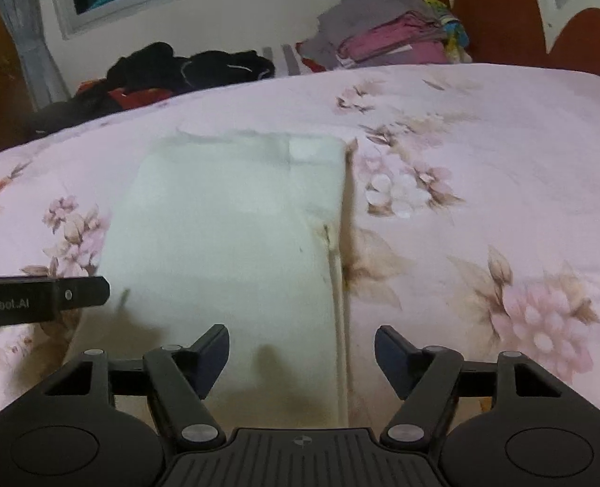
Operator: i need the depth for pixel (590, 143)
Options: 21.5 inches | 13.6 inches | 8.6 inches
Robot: 13.6 inches
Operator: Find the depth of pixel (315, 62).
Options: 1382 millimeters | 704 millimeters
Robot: 1382 millimeters
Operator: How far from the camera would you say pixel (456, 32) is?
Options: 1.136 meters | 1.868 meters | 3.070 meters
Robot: 1.136 meters
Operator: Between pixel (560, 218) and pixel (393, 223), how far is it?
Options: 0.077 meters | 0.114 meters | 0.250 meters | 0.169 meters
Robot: 0.169 meters
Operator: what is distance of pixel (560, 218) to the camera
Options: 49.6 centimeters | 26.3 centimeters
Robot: 26.3 centimeters
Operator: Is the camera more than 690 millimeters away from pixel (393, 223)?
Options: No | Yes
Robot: No
